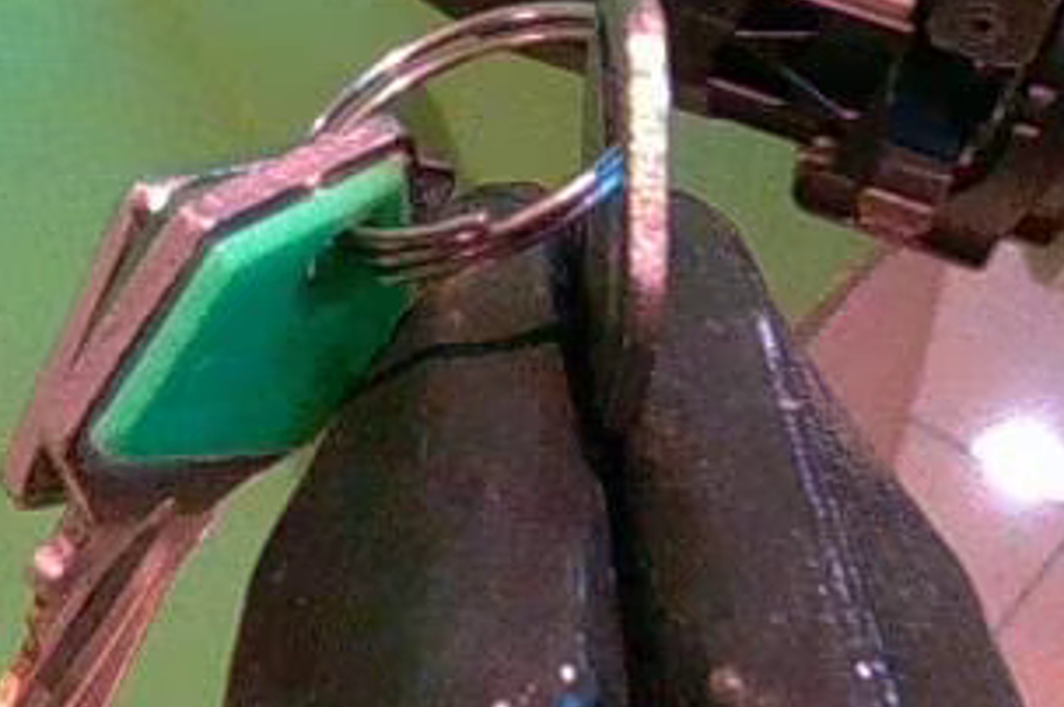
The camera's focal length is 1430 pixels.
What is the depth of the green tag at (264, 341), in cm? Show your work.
Physical span ≈ 2.1 cm
Edge pixels: (185, 461), (385, 161)
Span in pixels = √((385 - 185)² + (461 - 161)²) = 361 px
Depth = focal length · physical span / span in pixels = 1430 · 2.1 / 361 = 8.3 cm
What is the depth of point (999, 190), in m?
0.162
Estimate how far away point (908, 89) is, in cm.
16.0
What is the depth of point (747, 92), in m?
0.167
